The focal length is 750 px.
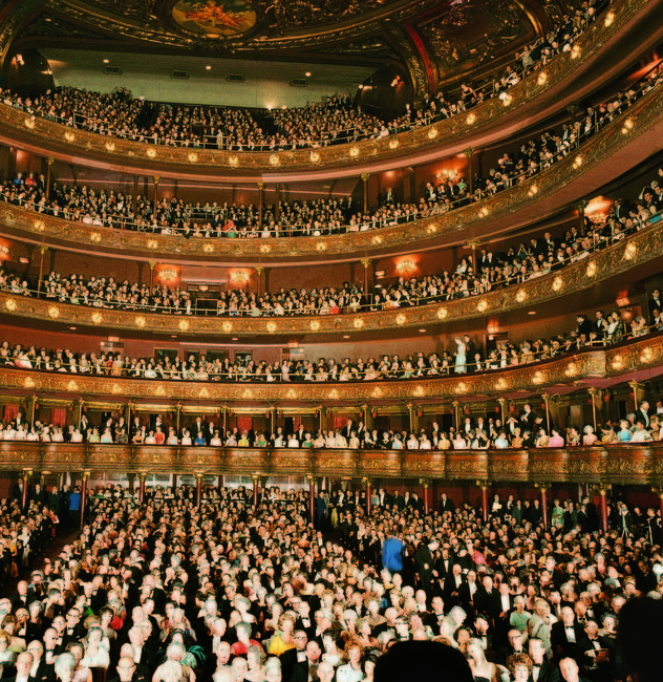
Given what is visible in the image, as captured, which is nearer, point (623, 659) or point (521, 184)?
point (623, 659)

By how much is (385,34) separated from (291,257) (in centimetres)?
1050

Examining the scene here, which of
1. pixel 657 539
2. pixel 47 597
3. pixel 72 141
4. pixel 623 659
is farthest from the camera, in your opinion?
pixel 72 141

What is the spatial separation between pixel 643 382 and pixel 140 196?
73.6 ft

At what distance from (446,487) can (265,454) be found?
21.7 ft

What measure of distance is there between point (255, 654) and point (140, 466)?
20.5 metres

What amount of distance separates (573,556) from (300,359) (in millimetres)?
19955

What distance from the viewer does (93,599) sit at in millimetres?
9907

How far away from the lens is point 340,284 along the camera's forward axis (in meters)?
33.4

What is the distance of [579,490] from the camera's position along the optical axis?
2237cm

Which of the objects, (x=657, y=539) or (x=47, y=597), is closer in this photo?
(x=47, y=597)

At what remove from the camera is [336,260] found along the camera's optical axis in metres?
31.2

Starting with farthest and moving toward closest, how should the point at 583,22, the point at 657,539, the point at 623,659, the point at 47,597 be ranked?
the point at 583,22, the point at 657,539, the point at 47,597, the point at 623,659

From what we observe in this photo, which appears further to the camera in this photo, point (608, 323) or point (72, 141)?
point (72, 141)

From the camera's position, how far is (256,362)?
32.3 m

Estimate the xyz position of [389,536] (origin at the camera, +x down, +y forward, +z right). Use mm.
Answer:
(4291, 16637, 1245)

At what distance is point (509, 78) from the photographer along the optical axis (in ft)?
90.0

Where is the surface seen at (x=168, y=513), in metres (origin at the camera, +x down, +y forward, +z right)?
(4.70, 20.03, -4.45)

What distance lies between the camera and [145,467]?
26.8m

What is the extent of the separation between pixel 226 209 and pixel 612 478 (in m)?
20.8

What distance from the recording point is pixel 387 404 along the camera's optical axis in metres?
29.1

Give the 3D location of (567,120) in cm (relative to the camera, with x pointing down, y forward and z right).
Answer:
(-769, 2680, 812)

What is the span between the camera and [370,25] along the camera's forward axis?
31477 mm
